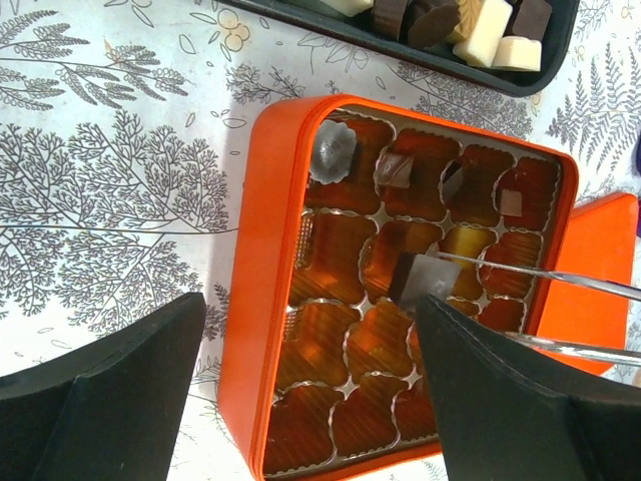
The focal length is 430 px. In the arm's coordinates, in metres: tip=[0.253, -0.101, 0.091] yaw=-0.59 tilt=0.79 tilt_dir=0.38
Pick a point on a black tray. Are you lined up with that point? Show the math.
Black tray: at (504, 82)
Spot straight below the gripper: (269, 272)
Offset right in the picture ~ 0.159 m
Offset up in the picture ~ 0.086 m
Picture right, in the arm's axes = (cos(yaw), sin(yaw)) = (cos(-0.59), sin(-0.59)) = (0.831, -0.556)
Picture up, in the arm's axes = (-sin(yaw), cos(yaw)) = (0.556, 0.831)
Move = offset right * picture right + offset up * picture up = 0.159 * (0.831, -0.556) + 0.086 * (0.556, 0.831) = (0.180, -0.017) m
Goal = tip + move = (0.253, -0.101) + (0.180, -0.017) = (0.433, -0.118) m
Distance to move = sqrt(0.180**2 + (-0.017)**2) = 0.181 m
Lined up (within 0.02 m)? 0.181 >= 0.02, so no
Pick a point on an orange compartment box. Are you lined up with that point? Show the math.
Orange compartment box: at (325, 398)
Spot straight below the gripper: (269, 272)
Offset right in the picture ~ 0.034 m
Offset up in the picture ~ -0.078 m
Picture right, in the arm's axes = (cos(yaw), sin(yaw)) = (cos(-0.59), sin(-0.59)) = (0.831, -0.556)
Picture up, in the arm's axes = (-sin(yaw), cos(yaw)) = (0.556, 0.831)
Move = offset right * picture right + offset up * picture up = 0.034 * (0.831, -0.556) + (-0.078) * (0.556, 0.831) = (-0.015, -0.084) m
Goal = tip + move = (0.253, -0.101) + (-0.015, -0.084) = (0.238, -0.185) m
Distance to move = sqrt((-0.015)**2 + (-0.084)**2) = 0.085 m
Lined up (within 0.02 m)? 0.085 >= 0.02, so no
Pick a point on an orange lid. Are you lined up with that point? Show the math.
Orange lid: at (584, 316)
Spot straight below the gripper: (269, 272)
Offset right in the picture ~ 0.326 m
Offset up in the picture ~ -0.104 m
Picture right, in the arm's axes = (cos(yaw), sin(yaw)) = (cos(-0.59), sin(-0.59)) = (0.831, -0.556)
Picture up, in the arm's axes = (-sin(yaw), cos(yaw)) = (0.556, 0.831)
Move = offset right * picture right + offset up * picture up = 0.326 * (0.831, -0.556) + (-0.104) * (0.556, 0.831) = (0.213, -0.268) m
Goal = tip + move = (0.253, -0.101) + (0.213, -0.268) = (0.466, -0.369) m
Distance to move = sqrt(0.213**2 + (-0.268)**2) = 0.342 m
Lined up (within 0.02 m)? 0.342 >= 0.02, so no
